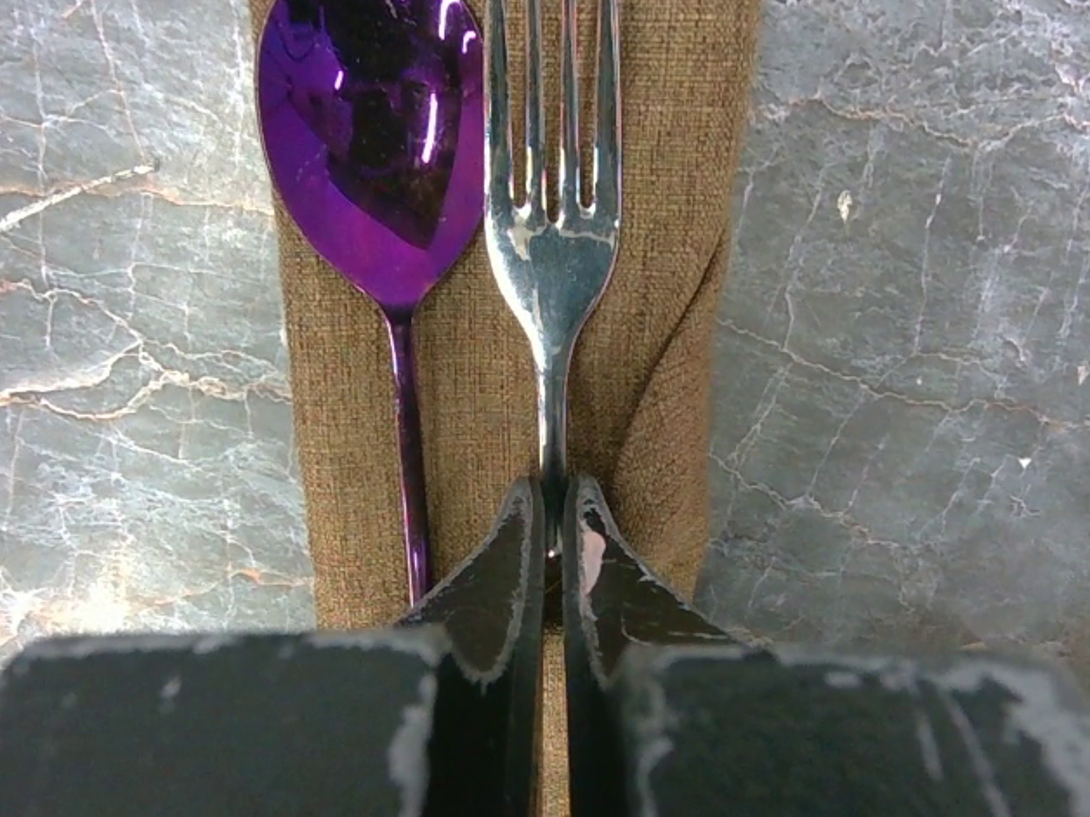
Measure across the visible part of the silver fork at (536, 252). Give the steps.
Physical span ≈ 2.1 cm
Edge pixels: (490, 252), (615, 252)
Apparent span = 615 - 490 = 125 px
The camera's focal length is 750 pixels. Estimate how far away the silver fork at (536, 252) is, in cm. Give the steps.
Depth = focal length · physical span / apparent span = 750 · 2.1 / 125 = 12.6 cm
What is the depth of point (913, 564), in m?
0.187
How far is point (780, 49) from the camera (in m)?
0.147
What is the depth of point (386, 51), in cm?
11.8
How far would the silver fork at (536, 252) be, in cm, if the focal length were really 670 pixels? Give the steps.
Depth = focal length · physical span / apparent span = 670 · 2.1 / 125 = 11.3 cm
